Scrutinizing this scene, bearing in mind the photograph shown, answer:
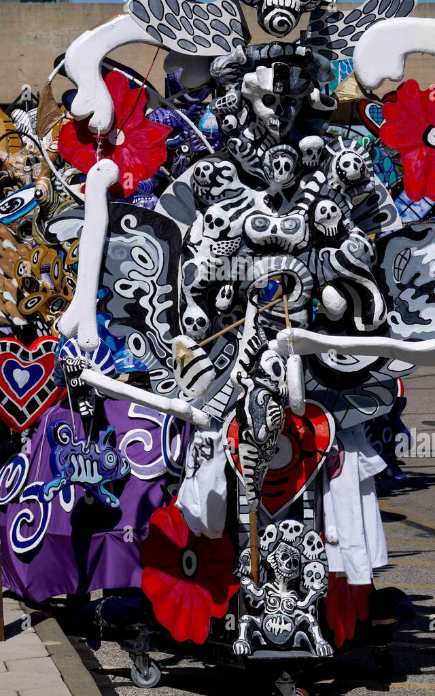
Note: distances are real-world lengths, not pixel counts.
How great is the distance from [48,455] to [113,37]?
2.70 meters

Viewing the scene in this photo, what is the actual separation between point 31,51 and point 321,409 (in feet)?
56.4

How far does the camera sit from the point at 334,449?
5.59 metres

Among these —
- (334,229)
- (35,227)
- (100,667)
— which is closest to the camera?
(334,229)

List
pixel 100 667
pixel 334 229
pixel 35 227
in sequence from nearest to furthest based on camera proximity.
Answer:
1. pixel 334 229
2. pixel 100 667
3. pixel 35 227

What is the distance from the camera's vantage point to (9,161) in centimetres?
970

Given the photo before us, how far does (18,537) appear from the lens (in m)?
7.31

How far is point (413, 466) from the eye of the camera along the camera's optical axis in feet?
46.3

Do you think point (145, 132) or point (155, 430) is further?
point (155, 430)

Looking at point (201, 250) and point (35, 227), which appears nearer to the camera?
point (201, 250)

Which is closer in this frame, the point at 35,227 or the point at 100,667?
the point at 100,667

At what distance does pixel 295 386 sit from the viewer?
5.12 meters

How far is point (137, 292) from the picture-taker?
18.5ft

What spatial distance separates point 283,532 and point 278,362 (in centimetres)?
76

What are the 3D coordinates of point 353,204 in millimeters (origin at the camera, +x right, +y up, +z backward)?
(604, 635, -5572)

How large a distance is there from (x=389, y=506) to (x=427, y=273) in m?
6.15

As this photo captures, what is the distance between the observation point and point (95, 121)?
18.1 feet

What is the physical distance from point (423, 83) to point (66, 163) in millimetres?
13403

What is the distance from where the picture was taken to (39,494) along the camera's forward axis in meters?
7.29

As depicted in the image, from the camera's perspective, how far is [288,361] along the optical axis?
5.15 metres

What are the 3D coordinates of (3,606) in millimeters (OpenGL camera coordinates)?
(-1294, -1567, -7730)

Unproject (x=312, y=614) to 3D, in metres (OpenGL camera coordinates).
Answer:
(0.40, -1.12, -5.37)

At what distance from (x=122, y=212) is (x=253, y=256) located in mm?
640
